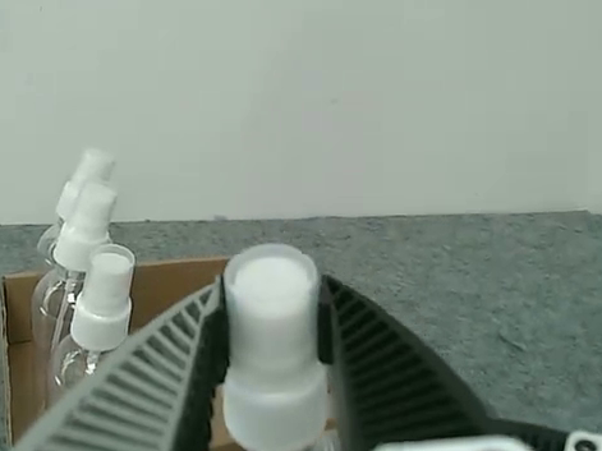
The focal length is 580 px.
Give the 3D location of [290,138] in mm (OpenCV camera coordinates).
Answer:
(-11, -94, 621)

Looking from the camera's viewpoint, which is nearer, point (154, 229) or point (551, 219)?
point (154, 229)

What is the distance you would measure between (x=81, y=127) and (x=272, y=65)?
19.1 centimetres

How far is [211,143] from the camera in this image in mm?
591

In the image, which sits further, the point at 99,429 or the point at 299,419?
the point at 299,419

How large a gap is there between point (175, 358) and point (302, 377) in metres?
0.04

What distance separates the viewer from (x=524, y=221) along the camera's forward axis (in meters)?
0.76

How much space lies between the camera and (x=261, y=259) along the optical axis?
0.13 metres

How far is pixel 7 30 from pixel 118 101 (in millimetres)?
105

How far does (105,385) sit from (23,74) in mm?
481

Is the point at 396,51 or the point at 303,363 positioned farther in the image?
the point at 396,51

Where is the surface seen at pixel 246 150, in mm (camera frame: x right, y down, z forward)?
(-59, -80, 610)

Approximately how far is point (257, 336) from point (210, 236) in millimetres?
503

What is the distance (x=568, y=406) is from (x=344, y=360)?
469mm

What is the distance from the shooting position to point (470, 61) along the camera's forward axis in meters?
0.65

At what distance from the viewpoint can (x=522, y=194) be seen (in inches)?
31.30

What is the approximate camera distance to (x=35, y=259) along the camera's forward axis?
0.54 meters

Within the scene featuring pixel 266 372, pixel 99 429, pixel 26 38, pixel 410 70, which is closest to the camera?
pixel 99 429

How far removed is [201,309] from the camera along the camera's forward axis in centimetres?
11.6

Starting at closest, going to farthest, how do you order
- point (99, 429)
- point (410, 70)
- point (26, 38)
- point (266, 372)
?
point (99, 429)
point (266, 372)
point (26, 38)
point (410, 70)

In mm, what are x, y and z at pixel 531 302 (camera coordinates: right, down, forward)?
(239, 79, 605)

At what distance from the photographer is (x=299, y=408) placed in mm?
132

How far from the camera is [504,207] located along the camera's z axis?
79.5 centimetres
